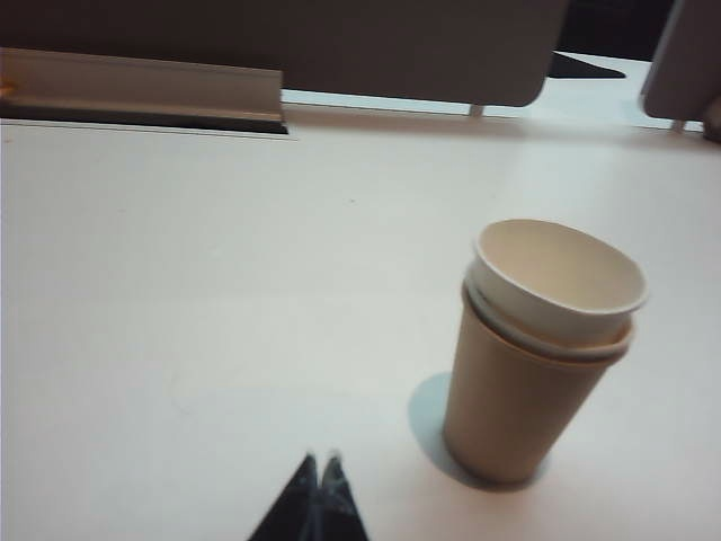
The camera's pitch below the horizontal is 33°.
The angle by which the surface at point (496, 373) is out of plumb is 8°.
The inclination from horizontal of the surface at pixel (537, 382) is 81°.
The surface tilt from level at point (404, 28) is 88°.
